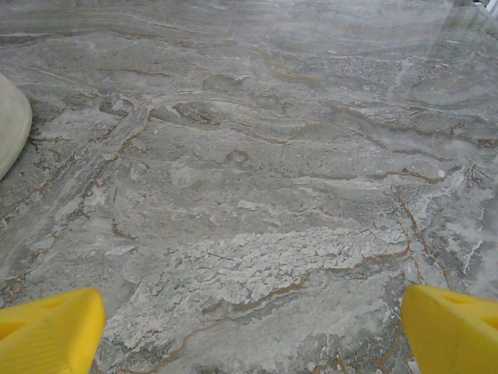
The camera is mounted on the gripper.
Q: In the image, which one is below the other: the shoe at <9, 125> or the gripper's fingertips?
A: the gripper's fingertips
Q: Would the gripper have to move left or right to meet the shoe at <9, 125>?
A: left
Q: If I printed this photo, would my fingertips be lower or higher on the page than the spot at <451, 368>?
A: higher
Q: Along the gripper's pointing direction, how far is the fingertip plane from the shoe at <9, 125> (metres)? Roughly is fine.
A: about 0.12 m
